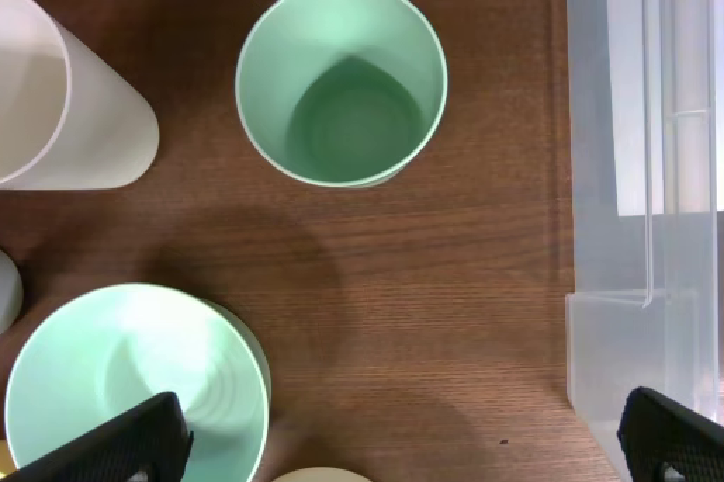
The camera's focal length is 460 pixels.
Scanning the photo from the right edge inward, does the mint cup @ (340, 92) show up earlier than the cream cup @ (42, 92)?
A. no
B. yes

B

If the photo were rotated 180 degrees, which side of the cream cup @ (42, 92) would the mint cup @ (340, 92) be on, right or left?
A. right
B. left

B

